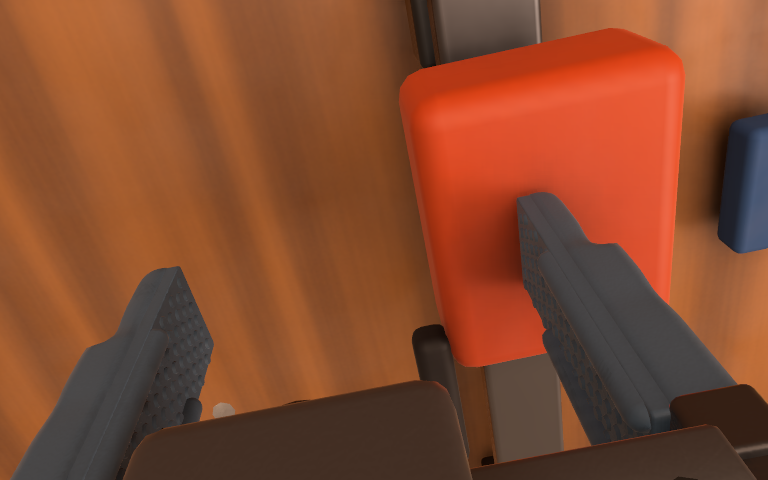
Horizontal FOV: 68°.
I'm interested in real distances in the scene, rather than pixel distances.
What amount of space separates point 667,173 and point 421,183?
0.211 ft

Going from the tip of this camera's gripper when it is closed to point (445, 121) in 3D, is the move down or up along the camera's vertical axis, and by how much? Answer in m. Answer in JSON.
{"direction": "up", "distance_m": 0.038}

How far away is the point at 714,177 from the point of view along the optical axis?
26.6 cm

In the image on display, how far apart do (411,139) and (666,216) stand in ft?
0.241

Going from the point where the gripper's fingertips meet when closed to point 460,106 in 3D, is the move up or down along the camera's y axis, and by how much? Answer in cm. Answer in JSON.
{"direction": "up", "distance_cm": 4.1}

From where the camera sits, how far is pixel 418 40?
0.665ft

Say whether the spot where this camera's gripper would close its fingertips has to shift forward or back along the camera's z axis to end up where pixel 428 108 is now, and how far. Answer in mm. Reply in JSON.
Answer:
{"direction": "back", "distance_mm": 18}

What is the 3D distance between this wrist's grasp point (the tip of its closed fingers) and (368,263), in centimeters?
11.6

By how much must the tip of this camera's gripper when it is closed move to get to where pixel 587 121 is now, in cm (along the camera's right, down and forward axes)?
(5.7, -3.8, -1.7)

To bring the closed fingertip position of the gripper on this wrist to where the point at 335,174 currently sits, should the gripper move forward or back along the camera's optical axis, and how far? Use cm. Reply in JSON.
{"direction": "forward", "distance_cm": 9.2}

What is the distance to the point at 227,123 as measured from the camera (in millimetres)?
235

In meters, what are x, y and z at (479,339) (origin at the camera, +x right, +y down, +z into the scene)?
(0.029, 0.030, 0.172)

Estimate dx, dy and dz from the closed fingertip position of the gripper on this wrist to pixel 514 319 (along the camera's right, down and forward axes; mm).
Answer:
(46, 14, 12)

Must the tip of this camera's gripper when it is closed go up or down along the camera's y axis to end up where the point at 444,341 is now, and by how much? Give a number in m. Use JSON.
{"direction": "down", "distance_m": 0.022}

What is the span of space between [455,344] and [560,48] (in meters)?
0.090

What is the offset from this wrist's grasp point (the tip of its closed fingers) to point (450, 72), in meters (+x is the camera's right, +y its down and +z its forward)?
(0.025, -0.054, -0.004)

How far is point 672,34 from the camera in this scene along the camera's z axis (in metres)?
0.232

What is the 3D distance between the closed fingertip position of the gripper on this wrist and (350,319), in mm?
135

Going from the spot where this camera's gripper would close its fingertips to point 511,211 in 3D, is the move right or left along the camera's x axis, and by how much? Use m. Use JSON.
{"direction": "right", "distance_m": 0.041}

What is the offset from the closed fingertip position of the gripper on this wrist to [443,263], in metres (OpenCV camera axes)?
(0.024, -0.003, 0.003)
